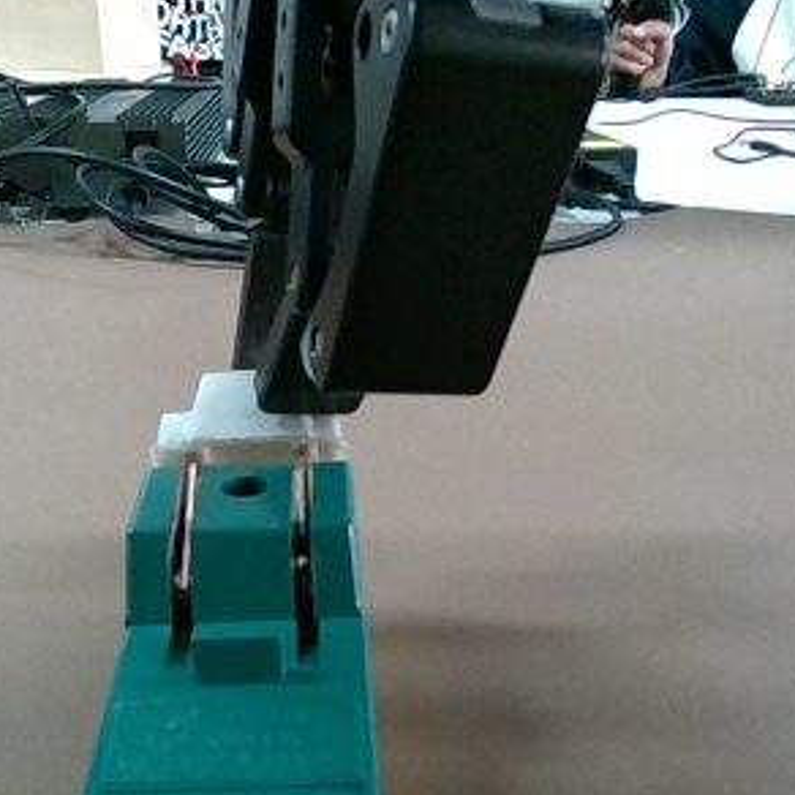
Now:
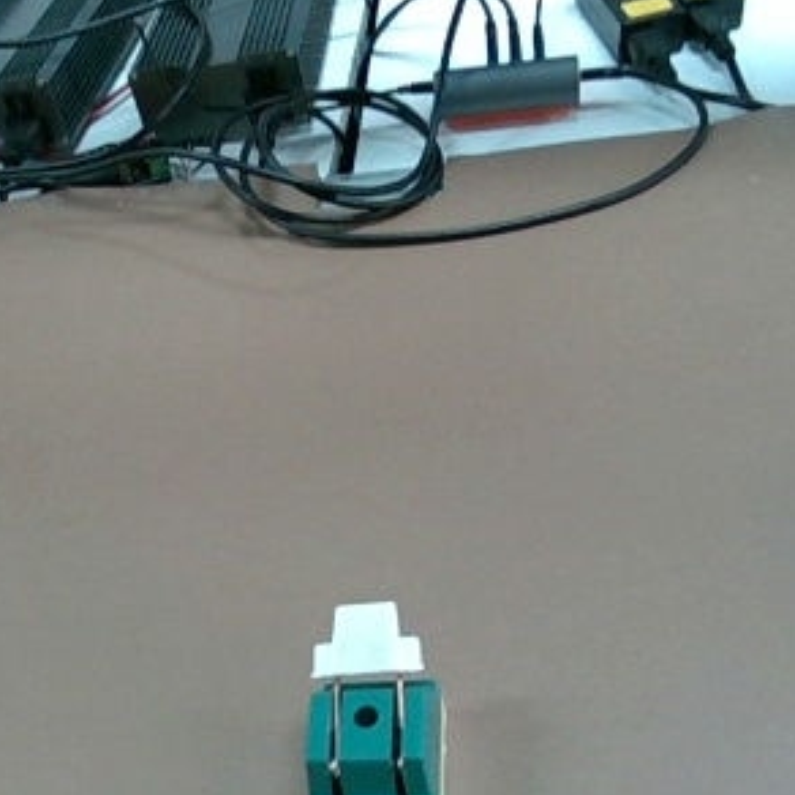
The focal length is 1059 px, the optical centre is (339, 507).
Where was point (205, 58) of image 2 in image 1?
[79, 118]
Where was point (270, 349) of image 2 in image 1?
[120, 321]
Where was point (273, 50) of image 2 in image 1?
[158, 120]
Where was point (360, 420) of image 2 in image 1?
hidden
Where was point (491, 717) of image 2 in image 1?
[435, 619]
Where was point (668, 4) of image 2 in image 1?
hidden
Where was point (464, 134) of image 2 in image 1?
hidden
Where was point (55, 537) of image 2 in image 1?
out of view
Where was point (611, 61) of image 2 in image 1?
hidden
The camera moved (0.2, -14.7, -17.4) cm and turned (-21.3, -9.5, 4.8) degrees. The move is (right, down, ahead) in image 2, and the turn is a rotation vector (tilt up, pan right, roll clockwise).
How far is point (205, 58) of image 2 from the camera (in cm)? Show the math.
In image 1: (79, 118)
Lens distortion: small
With the camera's turn undone = (79, 118) rotated by (21.3, 9.5, -4.8) degrees = (165, -380)
Shift in y = -380 - 58 = -438 px
Pixels from centre = -380 - 507 = -887 px
Depth = (focal length * move down - pixels from centre * move ahead) / shift = (1059 * (-14.7) - (-887) * (-17.4)) / (-438) = (-15567.3 - 15433.8) / (-438) = -31001.1 / (-438) = 70.8 cm
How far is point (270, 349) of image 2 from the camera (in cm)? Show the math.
In image 1: (120, 321)
Lens distortion: small
With the camera's turn undone = (120, 321) rotated by (21.3, 9.5, -4.8) degrees = (247, -111)
Shift in y = -111 - 349 = -460 px
Pixels from centre = -111 - 507 = -618 px
Depth = (focal length * move down - pixels from centre * move ahead) / shift = (1059 * (-14.7) - (-618) * (-17.4)) / (-460) = (-15567.3 - 10753.2) / (-460) = -26320.5 / (-460) = 57.2 cm
